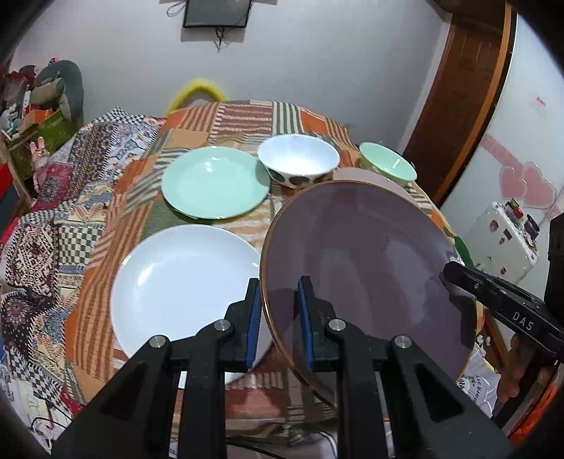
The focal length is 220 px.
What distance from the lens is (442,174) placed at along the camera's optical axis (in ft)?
5.337

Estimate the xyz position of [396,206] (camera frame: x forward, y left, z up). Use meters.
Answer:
(0.173, -0.101, 0.020)

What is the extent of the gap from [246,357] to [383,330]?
10.1 cm

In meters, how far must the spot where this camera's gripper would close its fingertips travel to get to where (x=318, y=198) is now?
0.067

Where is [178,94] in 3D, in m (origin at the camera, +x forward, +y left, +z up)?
(1.132, 0.703, 0.903)

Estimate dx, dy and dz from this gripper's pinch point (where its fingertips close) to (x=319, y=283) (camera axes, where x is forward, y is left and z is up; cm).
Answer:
(0.1, -2.3, 0.1)

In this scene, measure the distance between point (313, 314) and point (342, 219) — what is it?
3.60 inches

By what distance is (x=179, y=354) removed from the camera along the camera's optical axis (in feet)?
0.206

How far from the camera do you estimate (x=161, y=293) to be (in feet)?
0.698

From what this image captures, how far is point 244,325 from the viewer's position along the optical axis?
0.261ft

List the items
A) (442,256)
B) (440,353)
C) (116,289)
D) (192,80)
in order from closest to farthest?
(440,353)
(442,256)
(116,289)
(192,80)

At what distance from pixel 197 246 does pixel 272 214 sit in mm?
119

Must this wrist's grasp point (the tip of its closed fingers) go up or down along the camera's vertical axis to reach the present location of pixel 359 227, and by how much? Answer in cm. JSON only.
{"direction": "up", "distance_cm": 3.6}

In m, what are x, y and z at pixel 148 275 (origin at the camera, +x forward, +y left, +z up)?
(0.220, 0.161, -0.056)

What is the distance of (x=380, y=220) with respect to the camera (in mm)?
171

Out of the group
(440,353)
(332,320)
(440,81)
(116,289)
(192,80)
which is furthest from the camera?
(440,81)

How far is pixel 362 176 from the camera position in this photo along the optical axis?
36.0 cm

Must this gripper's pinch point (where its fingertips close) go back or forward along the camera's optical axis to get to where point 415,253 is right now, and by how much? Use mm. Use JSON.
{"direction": "forward", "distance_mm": 36}

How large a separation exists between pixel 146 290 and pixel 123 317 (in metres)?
0.045

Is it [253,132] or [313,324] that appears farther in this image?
[253,132]

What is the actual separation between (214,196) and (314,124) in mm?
557

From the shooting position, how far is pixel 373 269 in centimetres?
14.9

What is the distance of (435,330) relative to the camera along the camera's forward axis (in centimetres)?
12.7

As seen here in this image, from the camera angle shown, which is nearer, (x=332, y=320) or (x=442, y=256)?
(x=332, y=320)

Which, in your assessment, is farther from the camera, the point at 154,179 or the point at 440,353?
the point at 154,179

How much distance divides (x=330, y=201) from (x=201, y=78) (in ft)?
4.845

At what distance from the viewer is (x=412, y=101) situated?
1693mm
